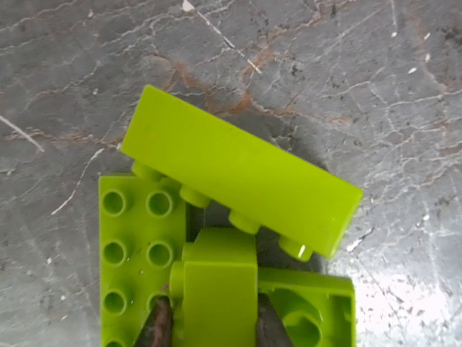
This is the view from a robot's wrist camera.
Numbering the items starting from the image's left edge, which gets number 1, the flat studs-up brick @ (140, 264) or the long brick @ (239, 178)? The flat studs-up brick.
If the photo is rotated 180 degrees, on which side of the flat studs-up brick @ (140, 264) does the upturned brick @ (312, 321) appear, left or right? Left.
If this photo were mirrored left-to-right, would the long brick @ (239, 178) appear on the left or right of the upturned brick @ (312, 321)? Right.
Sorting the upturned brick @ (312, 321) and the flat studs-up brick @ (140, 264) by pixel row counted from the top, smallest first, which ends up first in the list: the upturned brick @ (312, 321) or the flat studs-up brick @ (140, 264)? The flat studs-up brick.
